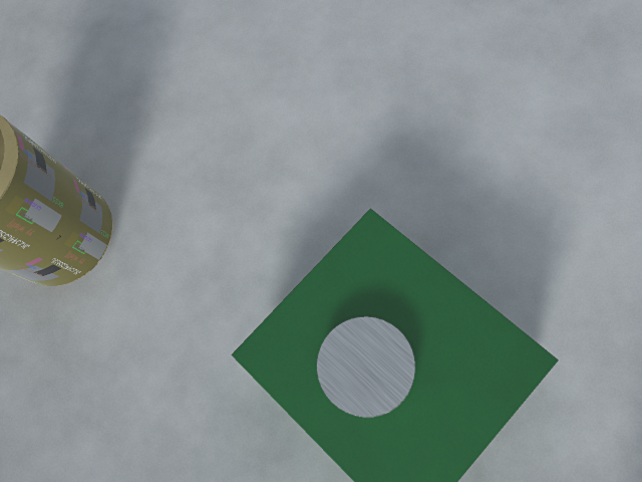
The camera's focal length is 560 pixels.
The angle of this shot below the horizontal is 69°.
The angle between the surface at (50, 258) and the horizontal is 90°.
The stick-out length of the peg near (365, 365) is 0.011 m.
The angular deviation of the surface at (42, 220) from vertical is 0°.
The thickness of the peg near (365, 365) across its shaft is 0.046 m.
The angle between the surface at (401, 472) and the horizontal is 0°.
